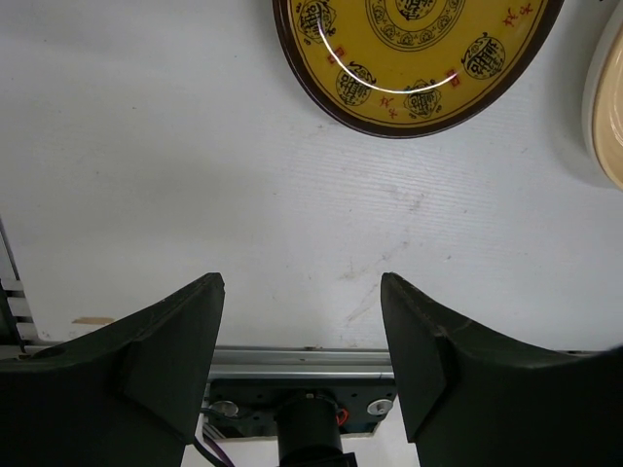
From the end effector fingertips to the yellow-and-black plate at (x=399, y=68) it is 0.14 meters.
